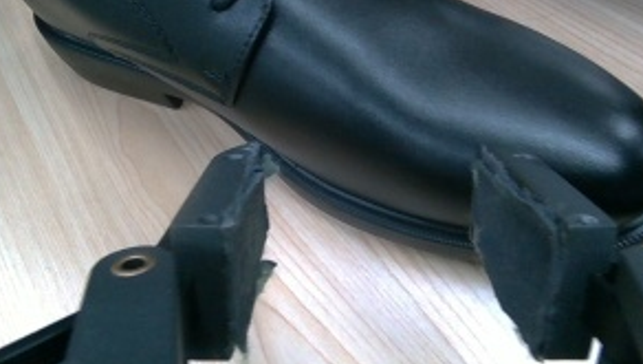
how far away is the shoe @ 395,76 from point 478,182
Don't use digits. Six centimetres.
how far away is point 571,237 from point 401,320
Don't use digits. Eleven centimetres.
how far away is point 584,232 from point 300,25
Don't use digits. Eleven centimetres.
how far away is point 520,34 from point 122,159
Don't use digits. Eighteen centimetres.
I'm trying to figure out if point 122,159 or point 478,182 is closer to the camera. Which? Point 478,182.
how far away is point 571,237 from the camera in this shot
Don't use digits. Seven centimetres.
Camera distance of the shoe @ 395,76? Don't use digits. Fourteen centimetres.
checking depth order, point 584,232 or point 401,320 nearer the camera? Point 584,232.
